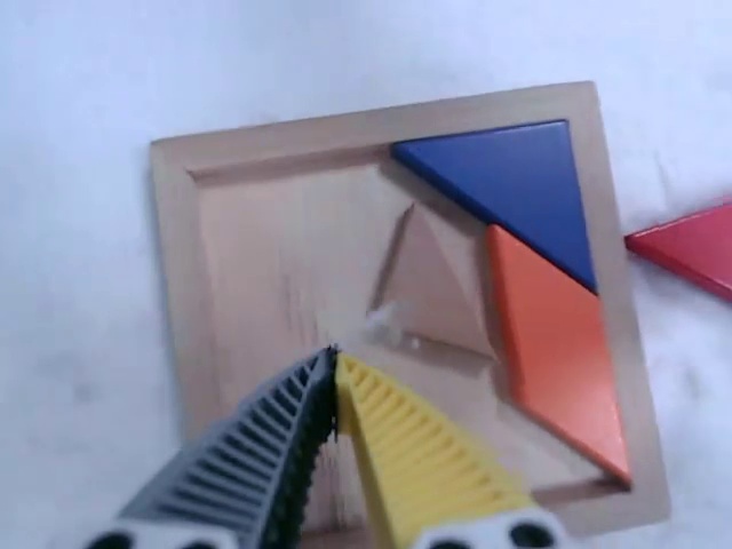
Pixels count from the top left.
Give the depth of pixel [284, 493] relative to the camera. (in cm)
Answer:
8.4
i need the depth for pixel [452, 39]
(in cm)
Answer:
14.9
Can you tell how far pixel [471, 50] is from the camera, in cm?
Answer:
14.9
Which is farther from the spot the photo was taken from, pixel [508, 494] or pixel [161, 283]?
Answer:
pixel [161, 283]
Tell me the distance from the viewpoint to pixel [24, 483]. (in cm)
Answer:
13.9
